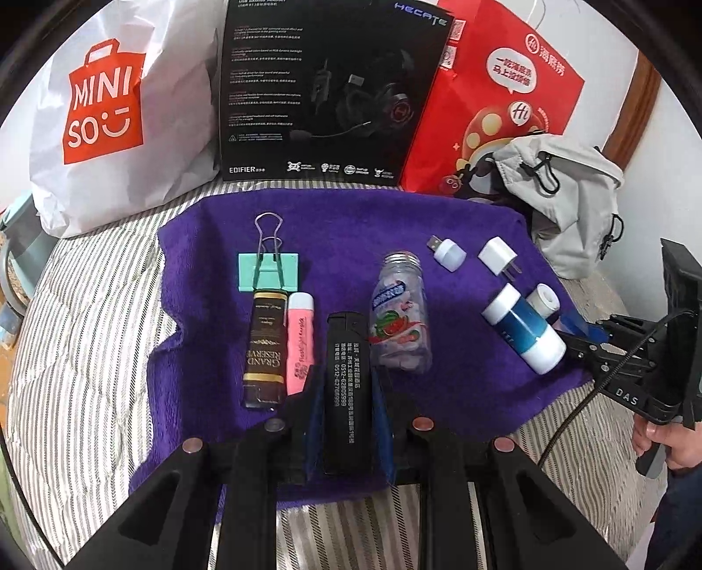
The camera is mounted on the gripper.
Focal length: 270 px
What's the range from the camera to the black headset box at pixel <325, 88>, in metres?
Approx. 0.195 metres.

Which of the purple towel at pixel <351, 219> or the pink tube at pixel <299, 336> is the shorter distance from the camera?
The pink tube.

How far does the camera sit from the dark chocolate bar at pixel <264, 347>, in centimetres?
Approx. 15.0 centimetres.

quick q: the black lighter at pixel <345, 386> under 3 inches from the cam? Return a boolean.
False

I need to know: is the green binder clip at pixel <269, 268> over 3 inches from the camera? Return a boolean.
True

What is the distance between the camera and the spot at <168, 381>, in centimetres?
Approx. 10.4 centimetres.

